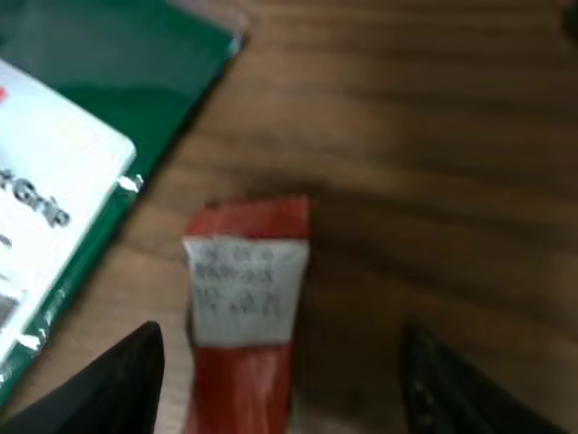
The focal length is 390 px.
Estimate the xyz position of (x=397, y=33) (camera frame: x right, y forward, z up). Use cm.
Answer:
(3.0, 10.7, 5.0)

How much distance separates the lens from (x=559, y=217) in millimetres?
97

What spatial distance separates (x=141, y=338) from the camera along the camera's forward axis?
90 mm

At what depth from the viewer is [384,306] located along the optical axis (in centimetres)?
10.2

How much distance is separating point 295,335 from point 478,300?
4.7 cm

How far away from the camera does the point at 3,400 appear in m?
0.102

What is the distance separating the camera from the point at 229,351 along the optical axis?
9.1cm

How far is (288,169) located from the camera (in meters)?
0.109

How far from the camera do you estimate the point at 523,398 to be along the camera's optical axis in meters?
0.095

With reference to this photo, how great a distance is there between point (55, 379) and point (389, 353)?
9.9cm

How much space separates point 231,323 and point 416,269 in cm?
4.9

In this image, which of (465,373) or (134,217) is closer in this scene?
(465,373)

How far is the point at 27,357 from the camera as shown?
0.103 m

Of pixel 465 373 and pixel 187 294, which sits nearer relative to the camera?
pixel 465 373

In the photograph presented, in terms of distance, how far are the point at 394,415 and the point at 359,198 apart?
0.185ft

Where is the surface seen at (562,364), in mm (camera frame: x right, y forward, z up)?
(66, 95, -35)

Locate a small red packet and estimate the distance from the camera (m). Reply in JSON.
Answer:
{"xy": [246, 300], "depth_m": 0.090}
